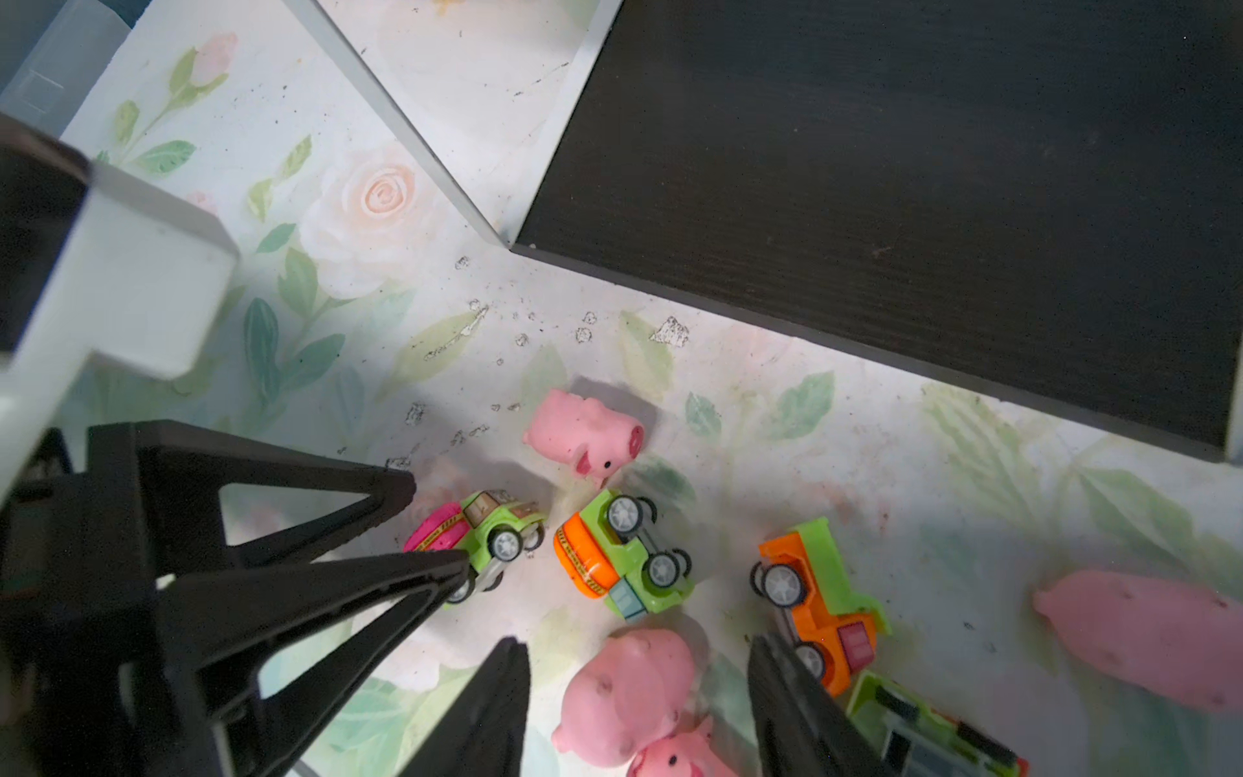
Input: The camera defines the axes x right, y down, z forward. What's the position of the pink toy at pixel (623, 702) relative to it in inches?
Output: (0.0, 3.6, 5.7)
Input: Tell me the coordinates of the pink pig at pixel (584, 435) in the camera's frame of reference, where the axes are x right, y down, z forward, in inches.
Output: (-0.6, 0.5, 6.9)
